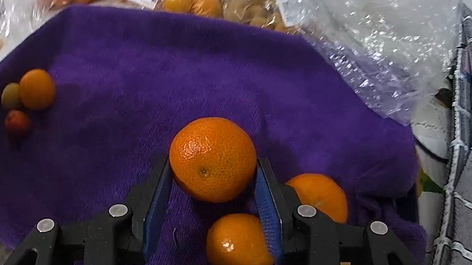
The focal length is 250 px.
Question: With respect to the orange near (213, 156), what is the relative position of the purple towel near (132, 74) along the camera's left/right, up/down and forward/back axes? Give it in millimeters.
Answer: left: 68 millimetres, up: 46 millimetres, forward: 97 millimetres

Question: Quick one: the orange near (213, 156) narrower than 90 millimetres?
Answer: yes

